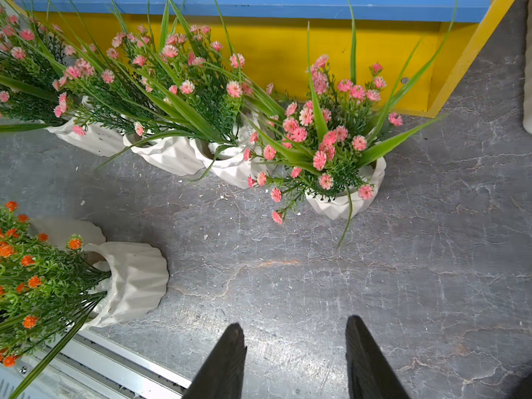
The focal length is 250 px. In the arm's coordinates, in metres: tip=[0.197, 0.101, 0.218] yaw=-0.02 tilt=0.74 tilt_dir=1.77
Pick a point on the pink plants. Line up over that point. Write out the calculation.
Pink plants: at (340, 154)
Where the gripper would land: (325, 294)
Offset right in the image ≈ 0.022 m
Offset up in the image ≈ 0.097 m
Image right, in the arm's axes = (cos(yaw), sin(yaw)) = (cos(-0.02), sin(-0.02)) = (1.000, -0.020)
Image up, in the arm's axes = (-sin(yaw), cos(yaw)) = (0.020, 1.000)
Move = offset right * image right + offset up * image up = 0.022 * (1.000, -0.020) + 0.097 * (0.020, 1.000) = (0.024, 0.097) m
Target = tip + move = (0.197, 0.101) + (0.024, 0.097) = (0.221, 0.198) m
Length of the move = sqrt(0.024^2 + 0.097^2) = 0.100 m
Already lined up (within 0.02 m)? 0.100 >= 0.02, so no
